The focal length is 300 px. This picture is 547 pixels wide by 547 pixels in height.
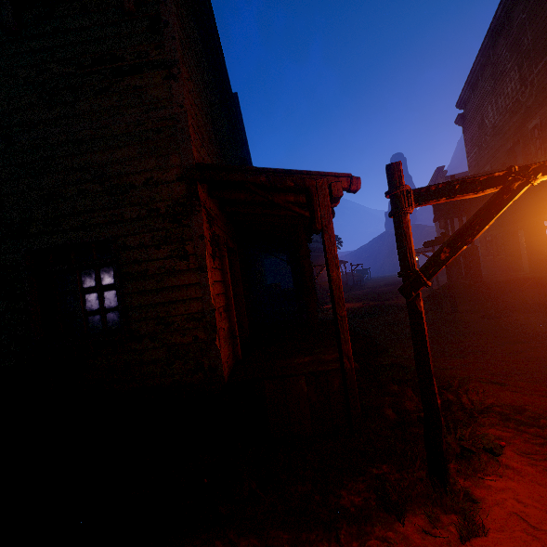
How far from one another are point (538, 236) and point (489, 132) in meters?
7.34

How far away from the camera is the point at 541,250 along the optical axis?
13515 millimetres

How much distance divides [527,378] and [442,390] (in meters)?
2.27

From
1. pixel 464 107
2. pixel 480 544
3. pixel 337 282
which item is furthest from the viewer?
pixel 464 107

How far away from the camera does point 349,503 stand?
9.90 ft

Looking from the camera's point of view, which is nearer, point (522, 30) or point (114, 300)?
point (114, 300)

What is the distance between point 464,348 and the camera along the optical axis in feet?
25.1

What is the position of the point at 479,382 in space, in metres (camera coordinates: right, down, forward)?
(3.78, 2.00, 5.54)

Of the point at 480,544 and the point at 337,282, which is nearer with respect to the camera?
the point at 480,544

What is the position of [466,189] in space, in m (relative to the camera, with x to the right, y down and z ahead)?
(1.80, -0.78, 2.86)

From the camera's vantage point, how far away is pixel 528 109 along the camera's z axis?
1302 cm

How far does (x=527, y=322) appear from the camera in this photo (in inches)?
371

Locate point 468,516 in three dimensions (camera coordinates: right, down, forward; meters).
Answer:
(1.76, 2.21, 2.70)

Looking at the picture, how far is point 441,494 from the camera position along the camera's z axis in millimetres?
2912

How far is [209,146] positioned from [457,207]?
14021 mm

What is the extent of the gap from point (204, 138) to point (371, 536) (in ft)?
20.2

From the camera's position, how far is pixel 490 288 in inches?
528

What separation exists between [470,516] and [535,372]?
4324 mm

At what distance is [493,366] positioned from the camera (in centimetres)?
620

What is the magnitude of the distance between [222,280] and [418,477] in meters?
3.86

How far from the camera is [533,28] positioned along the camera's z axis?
11.9 m

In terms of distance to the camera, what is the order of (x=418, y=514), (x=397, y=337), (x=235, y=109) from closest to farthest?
(x=418, y=514)
(x=397, y=337)
(x=235, y=109)

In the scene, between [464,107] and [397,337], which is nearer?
[397,337]
